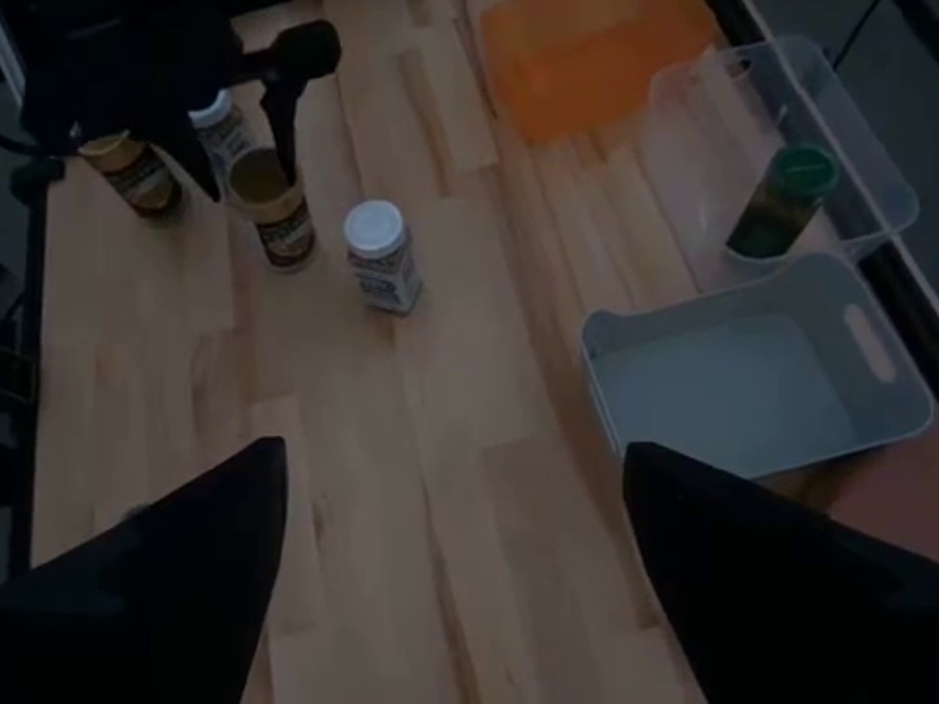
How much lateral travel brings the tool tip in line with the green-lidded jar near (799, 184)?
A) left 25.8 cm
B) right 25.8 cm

B

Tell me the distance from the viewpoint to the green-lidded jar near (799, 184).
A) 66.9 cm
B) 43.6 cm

B

